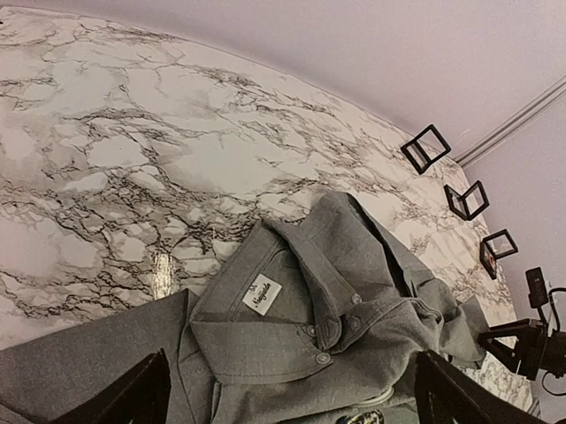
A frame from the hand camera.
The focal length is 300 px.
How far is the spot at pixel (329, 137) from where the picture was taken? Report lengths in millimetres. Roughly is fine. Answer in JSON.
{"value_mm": 442}
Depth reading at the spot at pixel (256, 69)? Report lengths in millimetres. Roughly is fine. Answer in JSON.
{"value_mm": 431}
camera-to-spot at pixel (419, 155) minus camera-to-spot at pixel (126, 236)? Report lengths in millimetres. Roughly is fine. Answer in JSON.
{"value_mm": 395}
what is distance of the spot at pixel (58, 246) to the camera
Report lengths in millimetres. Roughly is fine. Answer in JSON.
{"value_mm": 181}
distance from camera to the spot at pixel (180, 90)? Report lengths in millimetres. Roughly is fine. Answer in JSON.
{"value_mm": 324}
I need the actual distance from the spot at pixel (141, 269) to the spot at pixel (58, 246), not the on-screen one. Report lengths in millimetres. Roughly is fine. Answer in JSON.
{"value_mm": 71}
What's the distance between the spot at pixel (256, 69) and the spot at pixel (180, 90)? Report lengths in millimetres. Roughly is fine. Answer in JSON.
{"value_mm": 156}
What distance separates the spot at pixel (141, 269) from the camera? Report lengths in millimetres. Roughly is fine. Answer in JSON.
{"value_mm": 212}
